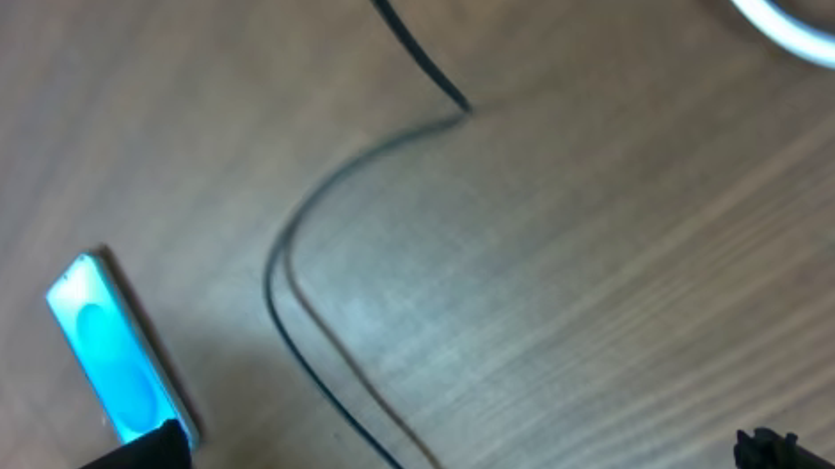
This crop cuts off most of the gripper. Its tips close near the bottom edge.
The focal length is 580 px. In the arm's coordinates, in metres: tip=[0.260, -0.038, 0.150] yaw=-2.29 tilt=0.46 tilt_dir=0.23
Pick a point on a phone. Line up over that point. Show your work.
Phone: at (87, 301)
Spot straight below the gripper: (613, 270)
Gap right in the image ≈ -0.337 m
Gap up in the image ≈ -0.048 m
Image right, in the arm's axes = (cos(yaw), sin(yaw)) = (cos(-2.29), sin(-2.29)) = (-0.659, -0.752)
Image up, in the arm's axes = (-sin(yaw), cos(yaw)) = (0.752, -0.659)
Move = gap right × image right + gap up × image up = -0.337 × (-0.659, -0.752) + (-0.048) × (0.752, -0.659) = (0.186, 0.285) m
Goal = tip + move = (0.260, -0.038) + (0.186, 0.285) = (0.446, 0.247) m
Length of the move = √(0.186² + 0.285²) = 0.340 m
Lined up before the move (within 0.02 m)? 0.340 ≥ 0.02, so no
